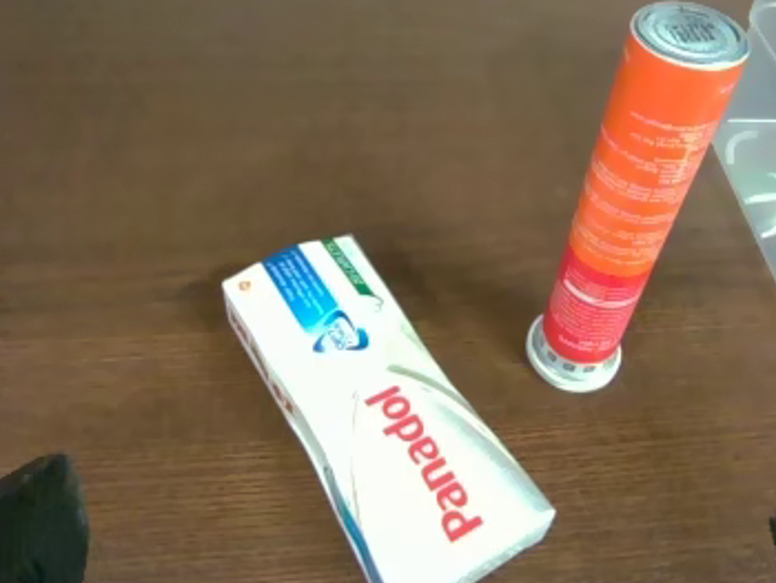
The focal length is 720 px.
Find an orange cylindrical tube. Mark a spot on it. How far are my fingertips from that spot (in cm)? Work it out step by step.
Where the fingertips would meet: pixel (431, 491), depth ≈ 9.5 cm
Orange cylindrical tube: pixel (686, 45), depth ≈ 16.1 cm
Ahead = object depth − fingertip depth = 16.1 − 9.5 = 6.6 cm
Right of the fingertips ≈ 5.7 cm
Down from the fingertips ≈ -7.7 cm
Distance = √(ahead² + right² + down²) = √(6.6² + 5.7² + (-7.7)²) = 11.6 cm
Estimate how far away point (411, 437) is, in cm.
20.7
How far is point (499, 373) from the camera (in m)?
0.261
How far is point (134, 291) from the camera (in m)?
0.274
